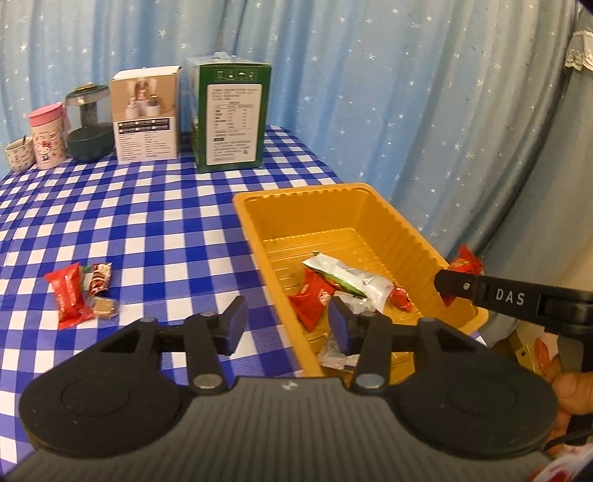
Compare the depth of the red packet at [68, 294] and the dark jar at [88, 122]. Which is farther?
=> The dark jar
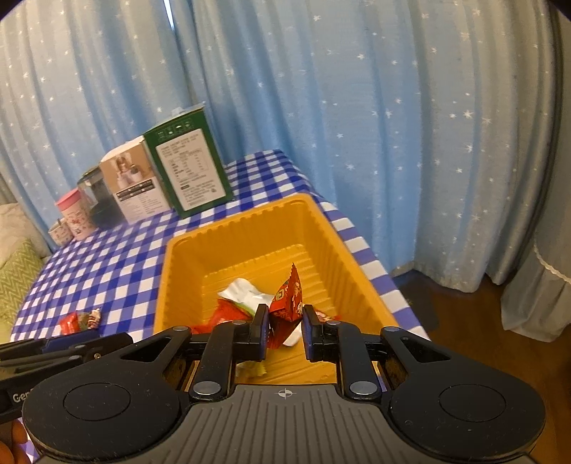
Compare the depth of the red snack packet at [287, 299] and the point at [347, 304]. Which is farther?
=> The point at [347, 304]
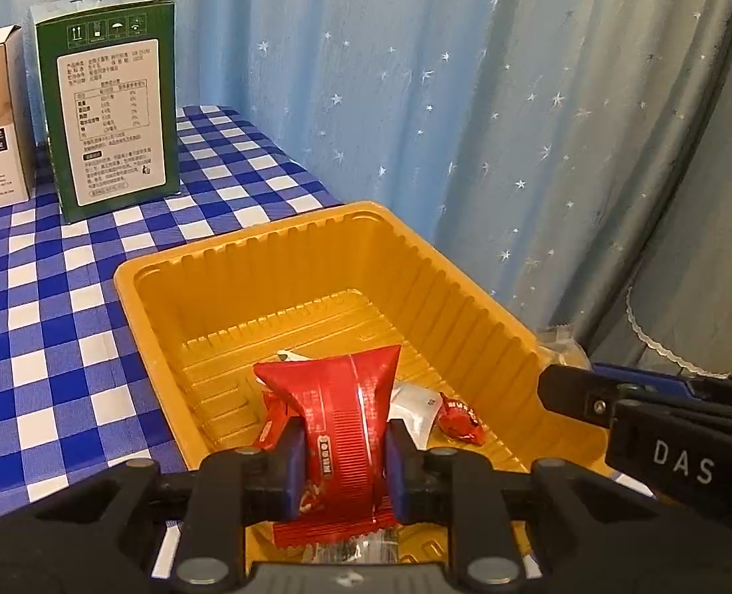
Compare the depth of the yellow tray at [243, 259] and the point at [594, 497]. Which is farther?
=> The yellow tray at [243, 259]
